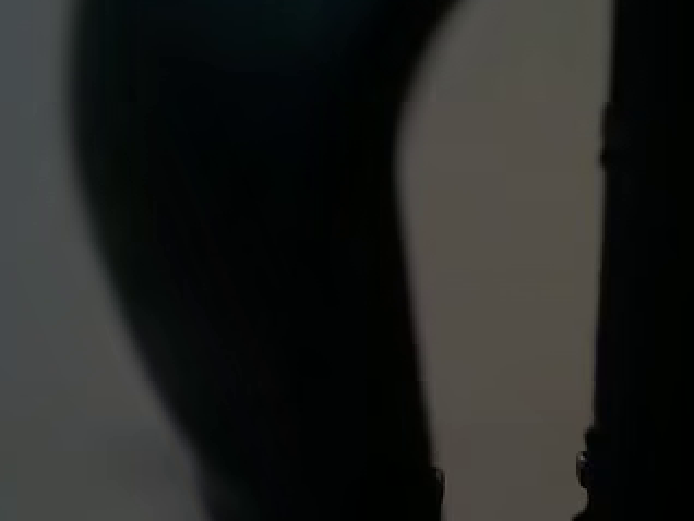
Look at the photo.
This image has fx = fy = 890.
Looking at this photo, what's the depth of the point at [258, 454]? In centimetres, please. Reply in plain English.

It's 9.5cm away.

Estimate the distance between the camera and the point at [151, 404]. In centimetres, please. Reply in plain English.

Its depth is about 45.5cm.

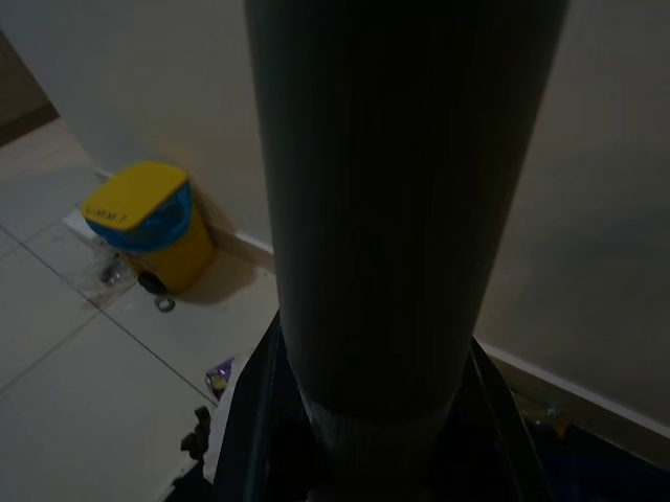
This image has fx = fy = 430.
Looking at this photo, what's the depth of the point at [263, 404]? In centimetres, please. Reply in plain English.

It's 6.3cm away.

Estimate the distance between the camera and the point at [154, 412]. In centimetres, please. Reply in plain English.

Its depth is about 86.2cm.

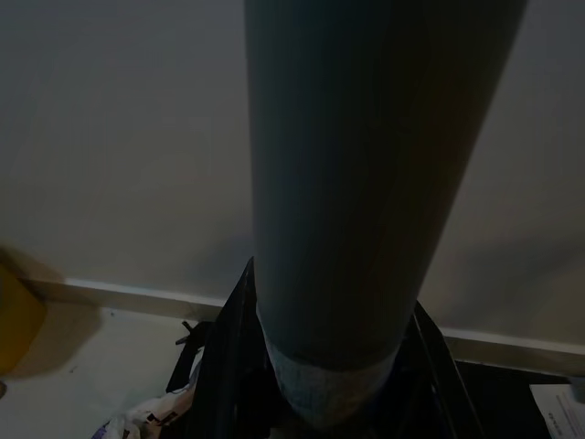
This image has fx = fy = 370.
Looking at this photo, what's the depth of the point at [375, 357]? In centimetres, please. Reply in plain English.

It's 6.0cm away.

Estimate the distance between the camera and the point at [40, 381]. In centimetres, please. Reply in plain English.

Its depth is about 77.4cm.

